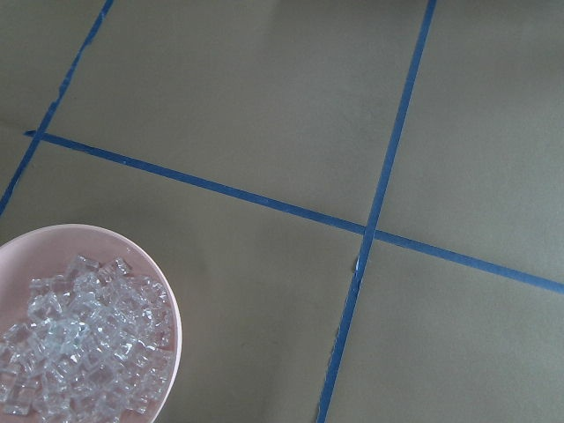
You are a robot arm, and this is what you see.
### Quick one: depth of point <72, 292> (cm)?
38.7 centimeters from the camera.

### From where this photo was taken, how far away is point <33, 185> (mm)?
Around 466 millimeters.

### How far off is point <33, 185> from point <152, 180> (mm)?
Roughly 138 millimeters in a straight line.

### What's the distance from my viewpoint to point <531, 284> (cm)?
Looks like 42.1 centimeters.

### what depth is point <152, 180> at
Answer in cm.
About 46.4 centimeters.

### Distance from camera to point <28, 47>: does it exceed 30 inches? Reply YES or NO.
NO

